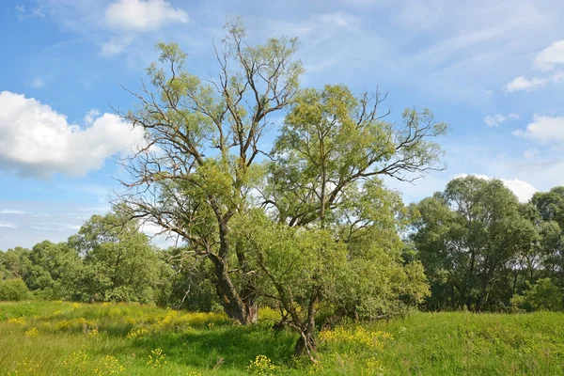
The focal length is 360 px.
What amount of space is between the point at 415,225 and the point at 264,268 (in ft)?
107

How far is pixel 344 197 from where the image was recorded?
54.1 ft

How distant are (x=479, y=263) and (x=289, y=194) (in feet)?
94.2

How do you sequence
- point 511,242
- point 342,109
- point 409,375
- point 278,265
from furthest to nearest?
1. point 511,242
2. point 342,109
3. point 278,265
4. point 409,375

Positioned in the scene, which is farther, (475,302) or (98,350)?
(475,302)

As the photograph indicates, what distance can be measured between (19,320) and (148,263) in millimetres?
18627

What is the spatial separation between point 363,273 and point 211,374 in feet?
20.6

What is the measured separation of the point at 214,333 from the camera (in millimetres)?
16547

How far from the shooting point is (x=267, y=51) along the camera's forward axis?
20.2 m

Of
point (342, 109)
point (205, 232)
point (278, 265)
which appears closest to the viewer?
point (278, 265)

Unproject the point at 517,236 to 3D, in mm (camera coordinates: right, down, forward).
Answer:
(21843, 4491, 33438)

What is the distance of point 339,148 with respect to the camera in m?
16.0

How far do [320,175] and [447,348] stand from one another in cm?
867

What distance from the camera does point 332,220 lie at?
15672mm

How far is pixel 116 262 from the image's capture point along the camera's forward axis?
3956 centimetres

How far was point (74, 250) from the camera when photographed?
159 feet

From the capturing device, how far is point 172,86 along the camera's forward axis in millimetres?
19359

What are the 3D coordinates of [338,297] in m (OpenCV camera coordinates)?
(2.07, 3.98, 13.10)

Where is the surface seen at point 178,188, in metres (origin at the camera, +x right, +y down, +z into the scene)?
(-5.67, 0.03, 19.69)

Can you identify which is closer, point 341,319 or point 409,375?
point 409,375

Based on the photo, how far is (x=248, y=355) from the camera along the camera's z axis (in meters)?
13.6

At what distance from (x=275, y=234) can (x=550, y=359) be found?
8841mm
